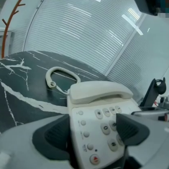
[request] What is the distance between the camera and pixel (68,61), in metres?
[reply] 0.405 m
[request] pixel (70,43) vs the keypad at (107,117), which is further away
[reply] pixel (70,43)
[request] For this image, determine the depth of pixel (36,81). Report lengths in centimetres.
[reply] 14.2 cm
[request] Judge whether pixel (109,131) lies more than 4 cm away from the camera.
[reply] yep
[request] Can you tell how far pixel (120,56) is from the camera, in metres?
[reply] 0.595 m
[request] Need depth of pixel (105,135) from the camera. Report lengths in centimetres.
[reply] 6.9 cm
